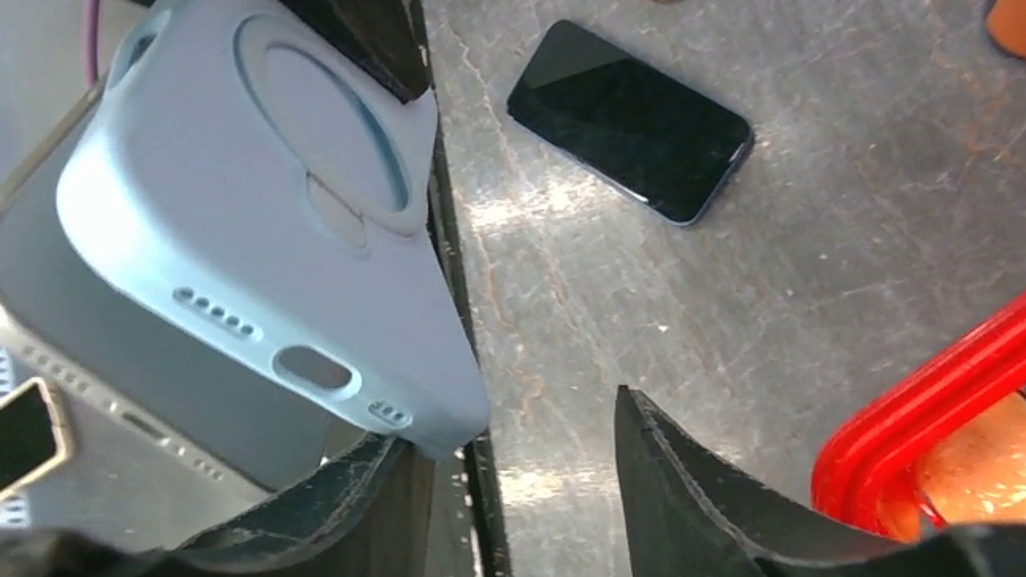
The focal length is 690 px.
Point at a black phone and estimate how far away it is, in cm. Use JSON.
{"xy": [658, 138], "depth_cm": 39.8}
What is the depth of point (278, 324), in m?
0.103
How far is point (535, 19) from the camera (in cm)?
43.6
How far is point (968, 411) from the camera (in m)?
0.138
